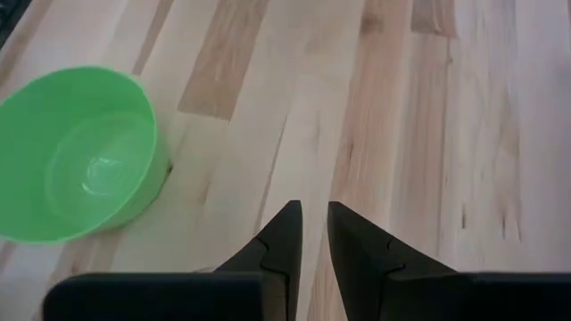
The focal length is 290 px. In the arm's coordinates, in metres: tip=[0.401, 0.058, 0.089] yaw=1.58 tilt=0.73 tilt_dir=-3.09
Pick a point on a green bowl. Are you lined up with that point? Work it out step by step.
Green bowl: pixel (76, 168)
Spot straight below the gripper: (306, 241)
Gap right in the picture ≈ -0.175 m
Gap up in the picture ≈ 0.053 m
Picture right, in the arm's axes = (cos(yaw), sin(yaw)) = (cos(1.58), sin(1.58)) = (-0.009, 1.000)
Picture up, in the arm's axes = (-sin(yaw), cos(yaw)) = (-1.000, -0.009)
Move = gap right · picture right + gap up · picture up = -0.175 · (-0.009, 1.000) + 0.053 · (-1.000, -0.009) = (-0.051, -0.175) m
New position = tip + move = (0.401, 0.058) + (-0.051, -0.175) = (0.350, -0.117) m
Distance to move = √((-0.051)² + (-0.175)²) = 0.182 m
Lined up (within 0.02 m)? 0.182 ≥ 0.02, so no
